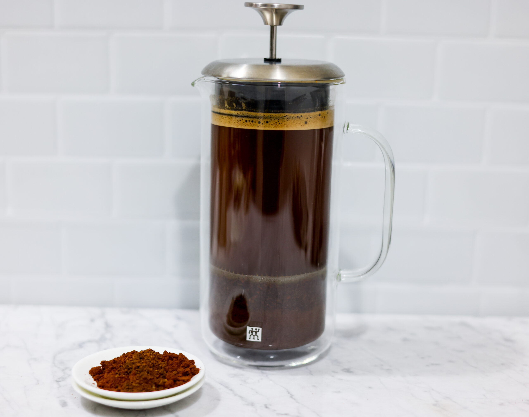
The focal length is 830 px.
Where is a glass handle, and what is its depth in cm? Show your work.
Pixel: (387, 204)
Endpoints: (371, 274), (379, 134)
Apparent span = √((379 − 371)² + (274 − 134)²) = 140 px
True span ≈ 10.9 cm
Depth = focal length × true span ÷ apparent span = 830 × 10.9 ÷ 140 = 64.6 cm
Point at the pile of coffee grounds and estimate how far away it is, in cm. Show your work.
Pixel: (144, 371)
Endpoints: (90, 374), (197, 368)
Apparent span = √((197 − 90)² + (374 − 368)²) = 107 px
True span ≈ 7.5 cm
Depth = focal length × true span ÷ apparent span = 830 × 7.5 ÷ 107 = 58.2 cm
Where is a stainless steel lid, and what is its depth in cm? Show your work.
Pixel: (272, 62)
Endpoints: (209, 63), (343, 71)
Apparent span = √((343 − 209)² + (71 − 63)²) = 134 px
True span ≈ 9.5 cm
Depth = focal length × true span ÷ apparent span = 830 × 9.5 ÷ 134 = 58.8 cm
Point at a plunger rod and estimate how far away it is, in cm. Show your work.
Pixel: (273, 41)
Endpoints: (272, 58), (273, 25)
Apparent span = √((273 − 272)² + (58 − 25)²) = 33 px
True span ≈ 2.4 cm
Depth = focal length × true span ÷ apparent span = 830 × 2.4 ÷ 33 = 60.4 cm
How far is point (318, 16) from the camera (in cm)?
69.1
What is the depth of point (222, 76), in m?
0.590
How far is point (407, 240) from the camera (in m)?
0.735
